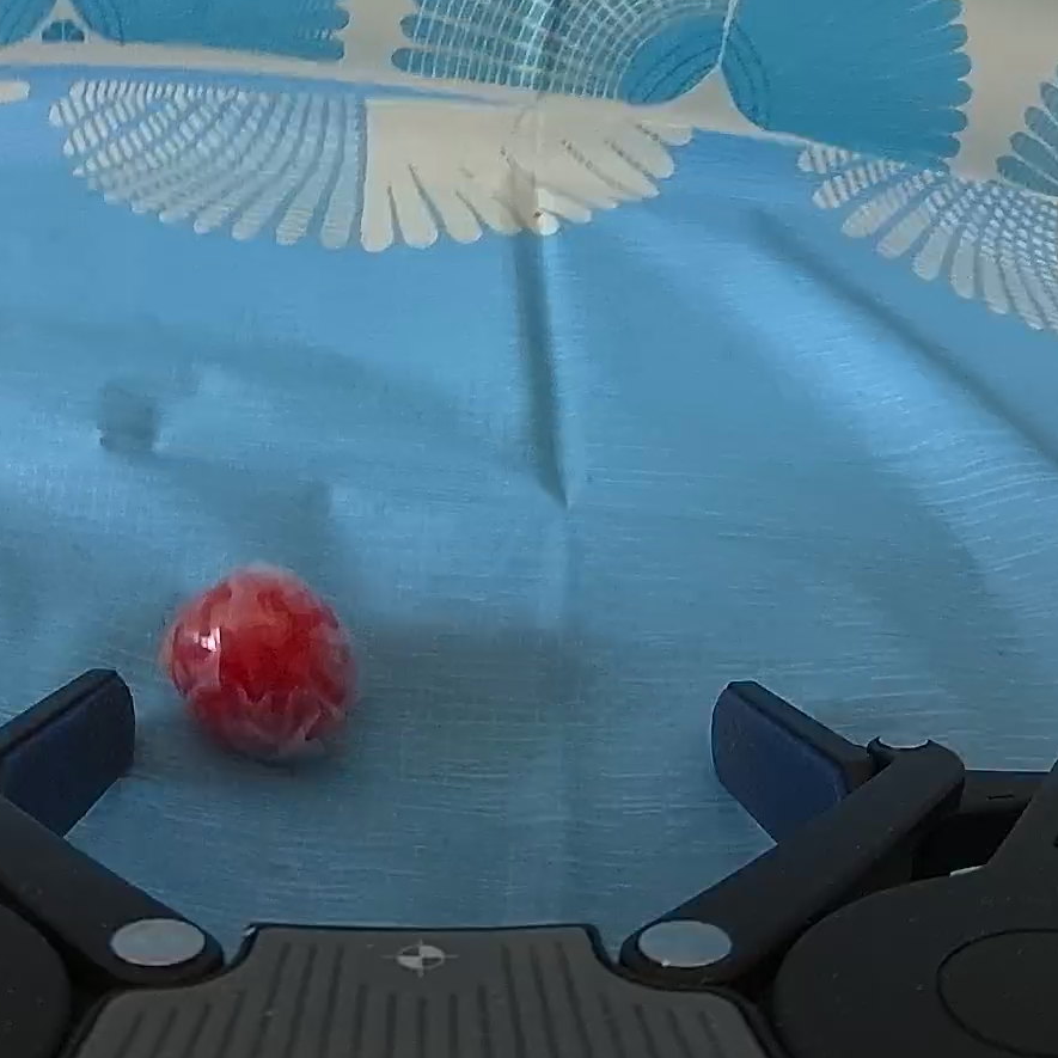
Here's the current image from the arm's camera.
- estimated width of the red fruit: 29 millimeters
